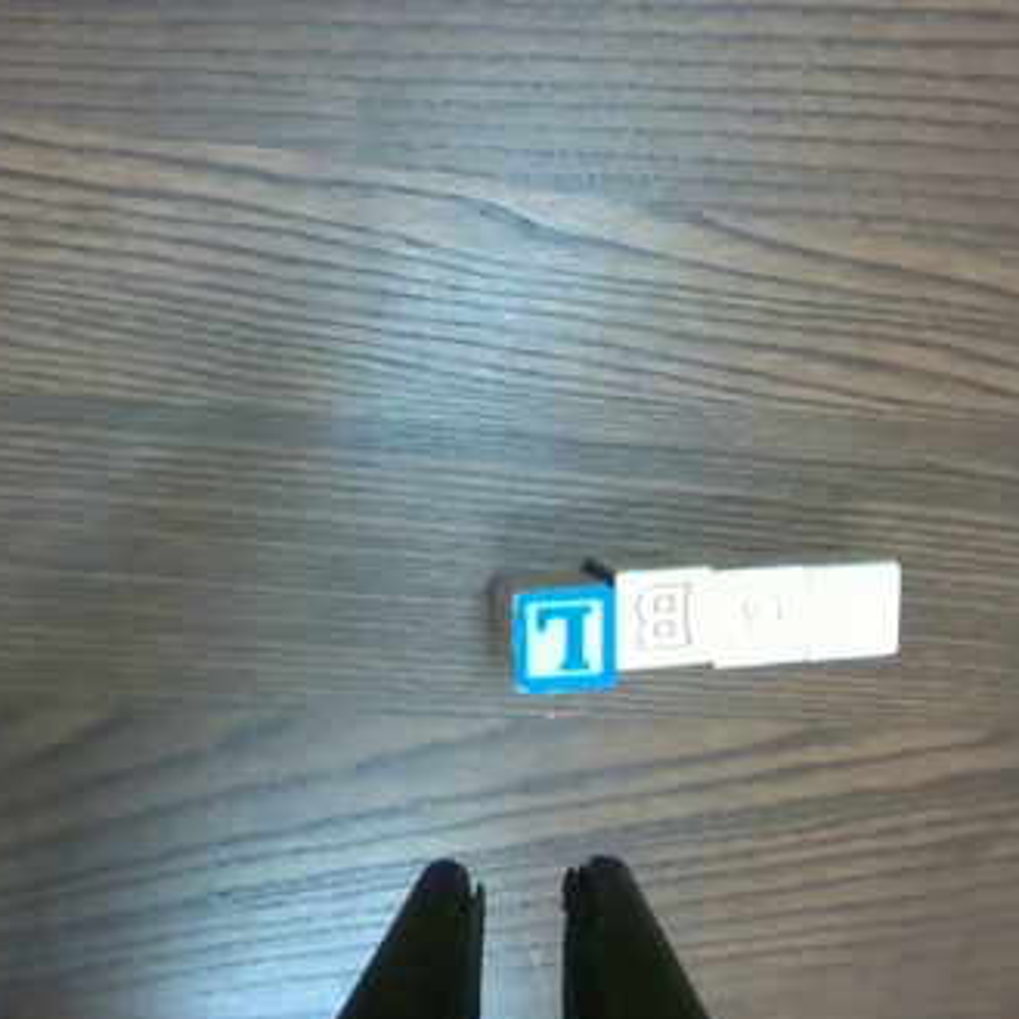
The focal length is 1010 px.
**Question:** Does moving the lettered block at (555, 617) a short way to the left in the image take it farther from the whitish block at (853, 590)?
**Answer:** Yes

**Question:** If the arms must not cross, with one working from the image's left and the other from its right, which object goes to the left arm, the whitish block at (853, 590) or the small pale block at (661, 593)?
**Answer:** The small pale block

